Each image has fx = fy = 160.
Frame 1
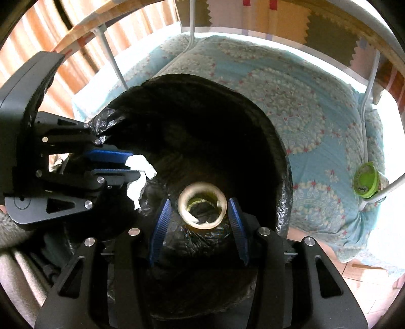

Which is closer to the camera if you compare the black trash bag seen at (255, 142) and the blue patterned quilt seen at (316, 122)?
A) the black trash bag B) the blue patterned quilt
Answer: A) the black trash bag
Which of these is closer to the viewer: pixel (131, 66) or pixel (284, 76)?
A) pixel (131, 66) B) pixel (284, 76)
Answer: B) pixel (284, 76)
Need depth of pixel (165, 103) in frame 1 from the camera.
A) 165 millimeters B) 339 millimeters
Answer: A) 165 millimeters
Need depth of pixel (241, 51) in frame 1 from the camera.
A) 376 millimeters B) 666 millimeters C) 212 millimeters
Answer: A) 376 millimeters
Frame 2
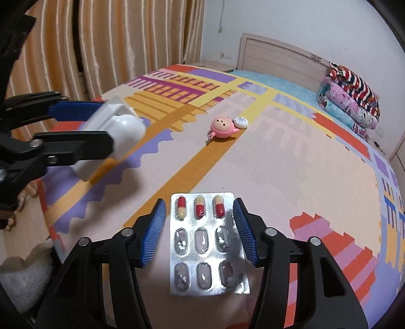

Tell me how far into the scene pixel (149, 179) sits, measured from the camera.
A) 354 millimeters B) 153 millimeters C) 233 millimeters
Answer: B) 153 millimeters
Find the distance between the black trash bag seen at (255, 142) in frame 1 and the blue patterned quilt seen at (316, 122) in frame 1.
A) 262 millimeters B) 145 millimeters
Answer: A) 262 millimeters
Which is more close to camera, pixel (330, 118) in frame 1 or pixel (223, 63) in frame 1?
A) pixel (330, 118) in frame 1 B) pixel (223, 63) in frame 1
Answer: A) pixel (330, 118) in frame 1
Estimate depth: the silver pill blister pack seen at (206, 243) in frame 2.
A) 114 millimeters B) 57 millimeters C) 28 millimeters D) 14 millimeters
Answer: A) 114 millimeters
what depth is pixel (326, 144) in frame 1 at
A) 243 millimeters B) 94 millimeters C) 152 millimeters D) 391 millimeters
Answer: A) 243 millimeters
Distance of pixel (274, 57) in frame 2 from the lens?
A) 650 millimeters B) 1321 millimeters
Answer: B) 1321 millimeters
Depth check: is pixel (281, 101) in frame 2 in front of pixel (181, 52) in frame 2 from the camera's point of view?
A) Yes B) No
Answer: A) Yes
